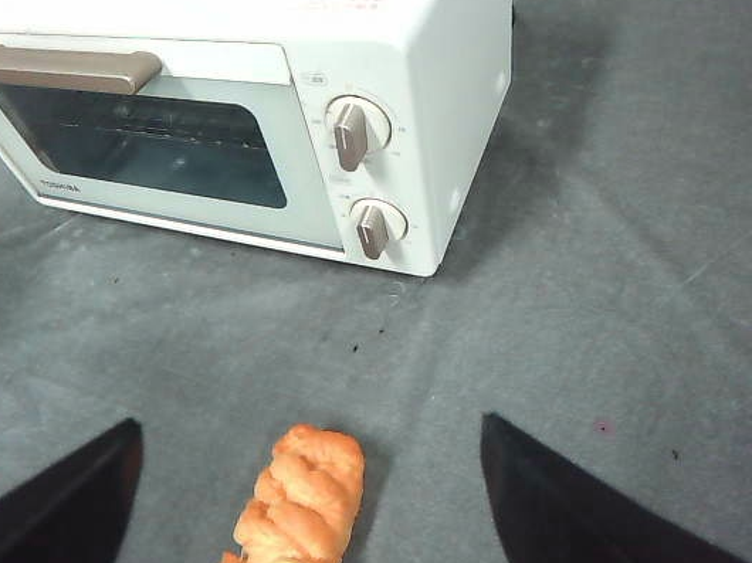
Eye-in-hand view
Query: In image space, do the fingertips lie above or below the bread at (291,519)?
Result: Above.
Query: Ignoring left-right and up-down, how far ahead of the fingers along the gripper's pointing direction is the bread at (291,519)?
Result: 162 millimeters.
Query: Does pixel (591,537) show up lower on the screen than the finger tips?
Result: Yes.
